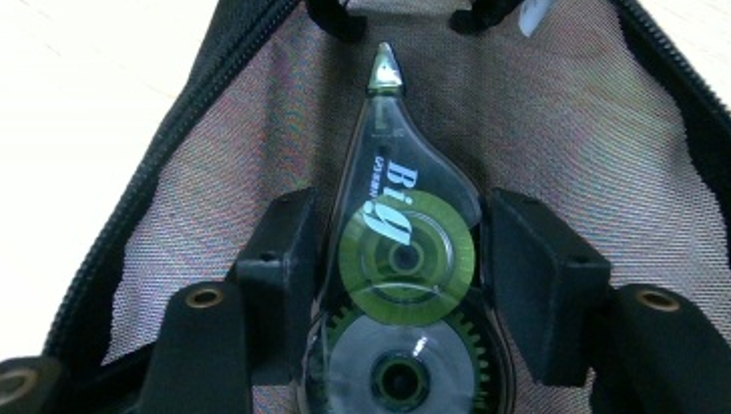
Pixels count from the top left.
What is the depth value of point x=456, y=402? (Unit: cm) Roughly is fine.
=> 8 cm
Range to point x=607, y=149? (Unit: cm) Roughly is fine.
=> 14 cm
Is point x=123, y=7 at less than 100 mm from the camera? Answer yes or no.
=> no
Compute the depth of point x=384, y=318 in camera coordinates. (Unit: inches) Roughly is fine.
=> 3 in
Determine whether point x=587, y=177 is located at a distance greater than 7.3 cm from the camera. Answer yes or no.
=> yes
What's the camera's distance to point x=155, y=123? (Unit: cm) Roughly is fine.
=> 15 cm
